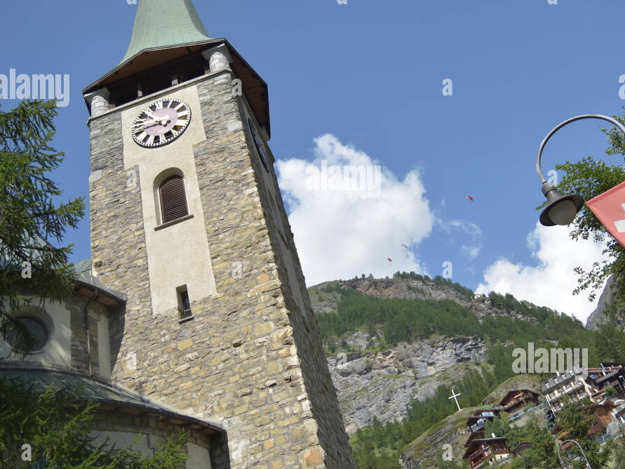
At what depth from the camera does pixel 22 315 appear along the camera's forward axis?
1640cm

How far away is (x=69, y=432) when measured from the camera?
31.5ft

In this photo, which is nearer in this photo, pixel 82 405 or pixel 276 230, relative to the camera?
pixel 82 405

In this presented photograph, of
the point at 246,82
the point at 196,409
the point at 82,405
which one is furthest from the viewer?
the point at 246,82

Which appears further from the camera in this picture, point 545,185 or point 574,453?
point 574,453

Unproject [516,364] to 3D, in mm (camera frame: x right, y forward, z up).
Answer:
(5772, 18057, -3657)

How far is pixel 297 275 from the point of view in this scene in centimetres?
2258

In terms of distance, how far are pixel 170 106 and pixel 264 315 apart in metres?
9.52

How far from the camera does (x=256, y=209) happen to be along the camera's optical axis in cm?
1902

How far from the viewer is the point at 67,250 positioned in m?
11.3

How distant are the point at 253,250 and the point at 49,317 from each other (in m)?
5.50

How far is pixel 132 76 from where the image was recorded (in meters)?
24.9

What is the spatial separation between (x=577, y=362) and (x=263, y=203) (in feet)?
36.5

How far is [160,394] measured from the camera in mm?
17226

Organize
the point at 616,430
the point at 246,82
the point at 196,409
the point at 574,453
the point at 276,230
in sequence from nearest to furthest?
the point at 196,409
the point at 276,230
the point at 246,82
the point at 574,453
the point at 616,430

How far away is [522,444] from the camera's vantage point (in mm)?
79060

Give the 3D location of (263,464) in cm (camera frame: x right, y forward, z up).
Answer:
(-114, 1536, -539)

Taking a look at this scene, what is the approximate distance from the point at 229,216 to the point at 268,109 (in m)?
9.43

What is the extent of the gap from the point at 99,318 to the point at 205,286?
10.3 ft

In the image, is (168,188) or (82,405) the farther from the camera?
(168,188)

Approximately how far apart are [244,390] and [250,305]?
231 cm

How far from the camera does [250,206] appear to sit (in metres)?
19.2

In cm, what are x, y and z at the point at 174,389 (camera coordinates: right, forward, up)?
(-361, 1717, -404)
